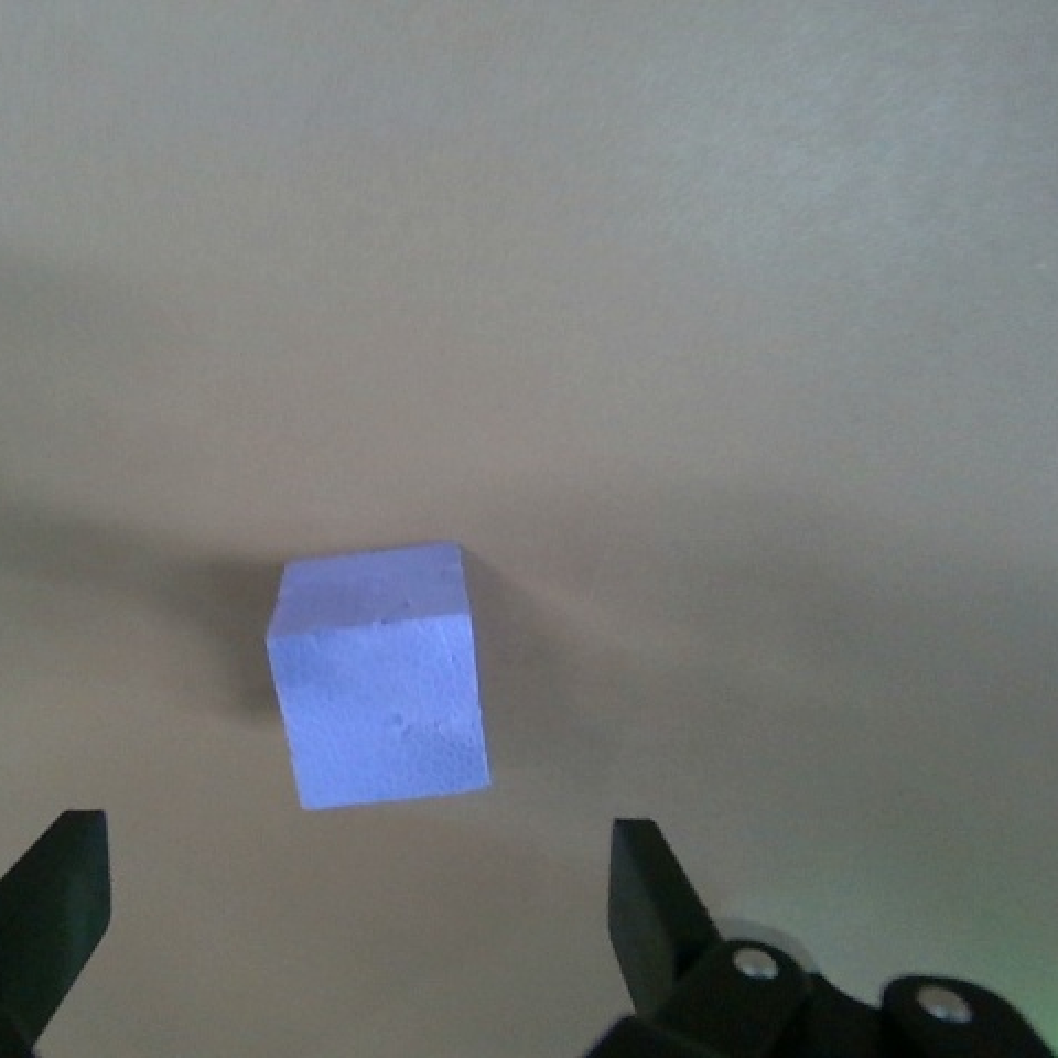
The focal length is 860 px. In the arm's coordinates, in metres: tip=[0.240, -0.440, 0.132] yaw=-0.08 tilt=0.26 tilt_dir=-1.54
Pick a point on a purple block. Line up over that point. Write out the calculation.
Purple block: pixel (371, 644)
Spot straight below the gripper: (368, 661)
Offset right in the image ≈ 0.002 m
Offset up in the image ≈ 0.005 m
Image right, in the arm's axes = (cos(yaw), sin(yaw)) = (cos(-0.08), sin(-0.08)) = (0.997, -0.080)
Image up, in the arm's axes = (-sin(yaw), cos(yaw)) = (0.080, 0.997)
Move = offset right × image right + offset up × image up = 0.002 × (0.997, -0.080) + 0.005 × (0.080, 0.997) = (0.002, 0.005) m
New position = tip + move = (0.240, -0.440) + (0.002, 0.005) = (0.242, -0.435) m
Length of the move = √(0.002² + 0.005²) = 0.005 m
Lined up before the move (within 0.02 m)? 0.005 < 0.02, so yes
